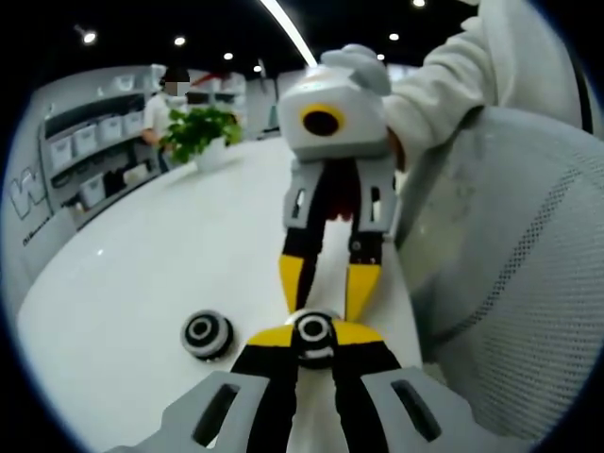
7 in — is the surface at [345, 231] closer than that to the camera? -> No
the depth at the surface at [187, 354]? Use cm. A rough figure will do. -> Around 12 cm
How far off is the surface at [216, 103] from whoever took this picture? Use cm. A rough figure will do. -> Around 283 cm
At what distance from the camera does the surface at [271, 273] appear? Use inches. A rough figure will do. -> Around 8 in
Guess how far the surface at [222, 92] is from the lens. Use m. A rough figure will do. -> Around 2.72 m
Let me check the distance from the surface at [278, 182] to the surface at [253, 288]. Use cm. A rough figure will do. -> Around 33 cm
